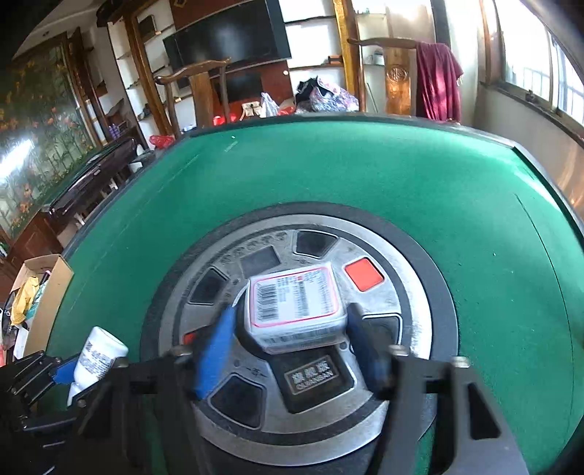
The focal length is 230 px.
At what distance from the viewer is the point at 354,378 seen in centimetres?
10.8

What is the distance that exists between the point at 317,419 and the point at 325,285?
7.5 centimetres

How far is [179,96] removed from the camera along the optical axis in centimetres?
191.9

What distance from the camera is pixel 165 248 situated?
216 millimetres

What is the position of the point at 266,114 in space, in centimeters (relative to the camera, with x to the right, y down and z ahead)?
(-18.8, -106.8, 157.0)

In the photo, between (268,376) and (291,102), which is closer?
(268,376)

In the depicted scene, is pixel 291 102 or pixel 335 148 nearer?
pixel 335 148

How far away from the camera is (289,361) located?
120 mm

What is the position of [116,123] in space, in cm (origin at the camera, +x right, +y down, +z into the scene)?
(-244.1, -175.5, 209.5)

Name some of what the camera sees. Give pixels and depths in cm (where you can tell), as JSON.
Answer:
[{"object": "small box", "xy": [295, 303], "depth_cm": 11.2}, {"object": "control panel", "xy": [255, 365], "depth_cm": 12.1}, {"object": "bottle", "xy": [99, 358]}]

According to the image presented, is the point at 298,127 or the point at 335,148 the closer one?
the point at 335,148

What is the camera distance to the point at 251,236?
7.93 inches

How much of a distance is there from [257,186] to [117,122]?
3450 mm

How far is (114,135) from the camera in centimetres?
210.8

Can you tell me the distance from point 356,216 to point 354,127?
25.5 cm

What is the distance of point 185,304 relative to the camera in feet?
0.530

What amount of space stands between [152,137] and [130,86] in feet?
2.758

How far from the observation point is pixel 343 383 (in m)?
0.107
